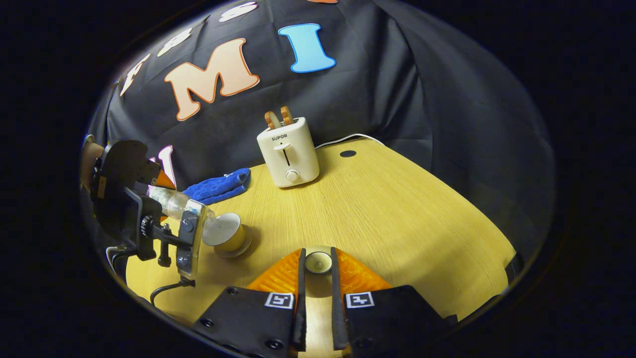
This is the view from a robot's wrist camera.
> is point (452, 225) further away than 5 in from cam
Yes.
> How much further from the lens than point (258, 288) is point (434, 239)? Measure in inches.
Approximately 3.7 in.
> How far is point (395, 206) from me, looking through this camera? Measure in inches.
I'd estimate 10.2 in.
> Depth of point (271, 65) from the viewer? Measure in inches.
Looks like 16.7 in.
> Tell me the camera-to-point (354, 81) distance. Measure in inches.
Roughly 18.4 in.
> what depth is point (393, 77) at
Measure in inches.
I'd say 17.1 in.
